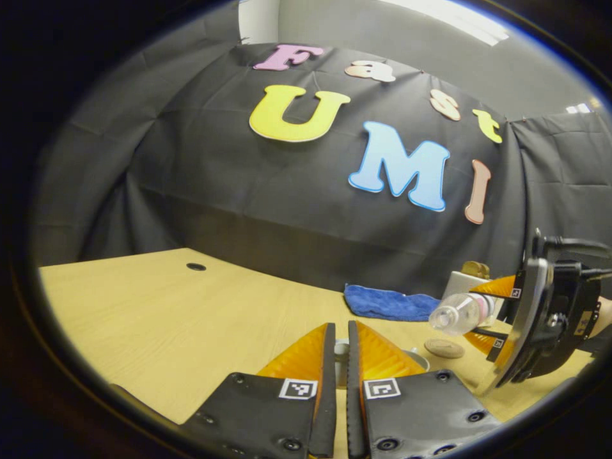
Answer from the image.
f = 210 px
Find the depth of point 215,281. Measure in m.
0.453m
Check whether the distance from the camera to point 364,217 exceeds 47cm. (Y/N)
Y
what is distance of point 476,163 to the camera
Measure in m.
0.641m
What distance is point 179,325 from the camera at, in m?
0.222m
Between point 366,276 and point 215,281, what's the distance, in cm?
45.5cm
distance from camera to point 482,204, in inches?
24.7in
